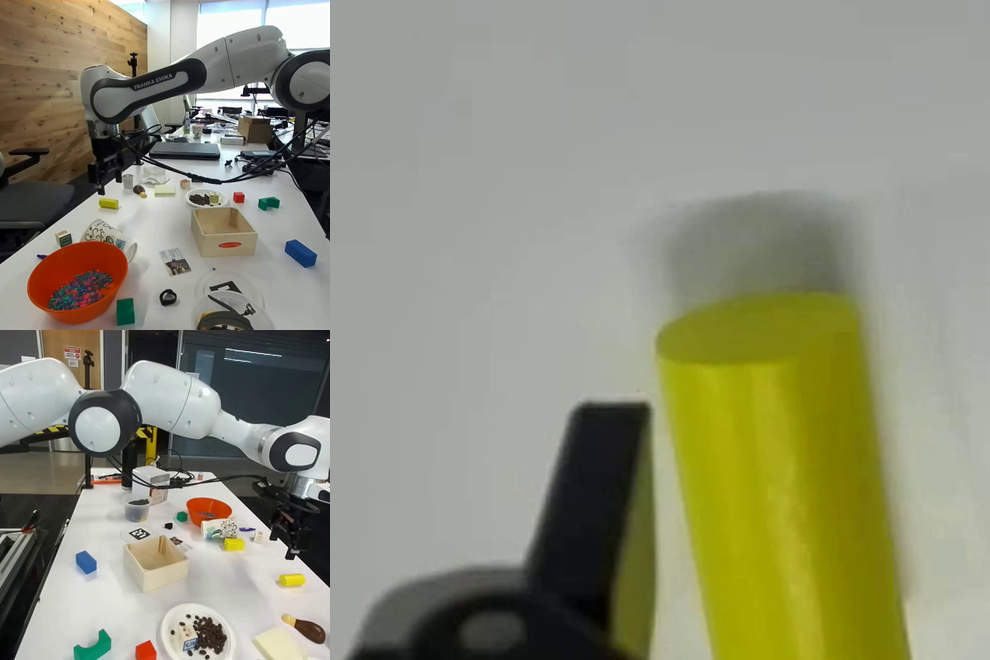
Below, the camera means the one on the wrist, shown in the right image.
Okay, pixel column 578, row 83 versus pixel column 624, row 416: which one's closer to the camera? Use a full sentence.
Of pixel column 578, row 83 and pixel column 624, row 416, nearest the camera position is pixel column 624, row 416.
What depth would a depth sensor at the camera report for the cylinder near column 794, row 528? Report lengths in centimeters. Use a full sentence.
The depth at the cylinder near column 794, row 528 is 22.5 centimetres.
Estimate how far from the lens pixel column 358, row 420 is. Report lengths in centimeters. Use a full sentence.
The depth of pixel column 358, row 420 is 26.3 centimetres.
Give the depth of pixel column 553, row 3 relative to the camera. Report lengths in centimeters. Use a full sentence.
From the viewpoint of this photo, pixel column 553, row 3 is 23.5 centimetres away.
